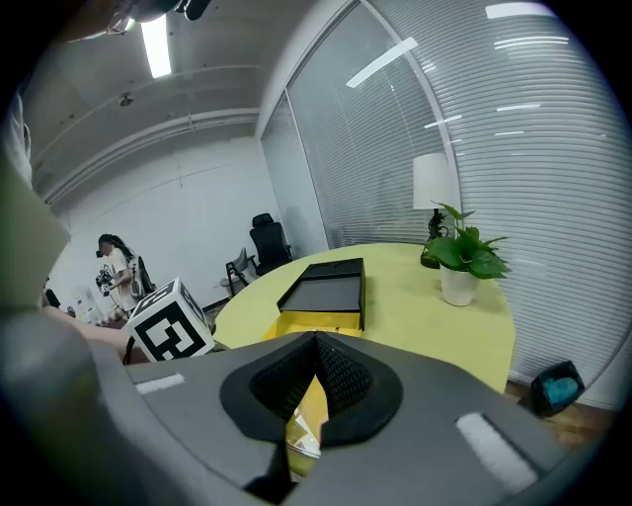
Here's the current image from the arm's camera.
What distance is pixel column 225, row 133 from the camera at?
1.84 m or so.
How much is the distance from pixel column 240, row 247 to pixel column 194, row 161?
Around 1.60 m, point to point.
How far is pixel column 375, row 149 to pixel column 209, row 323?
About 1.01 m apart.
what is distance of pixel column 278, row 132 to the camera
Its depth is about 1.44 m.
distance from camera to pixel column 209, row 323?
Pixel column 209, row 323 sits about 0.16 m away.
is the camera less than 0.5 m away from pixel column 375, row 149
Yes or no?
No
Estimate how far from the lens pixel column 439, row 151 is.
It's 0.46 m away.
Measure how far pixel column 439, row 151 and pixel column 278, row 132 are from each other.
Straight line: 1.72 m.
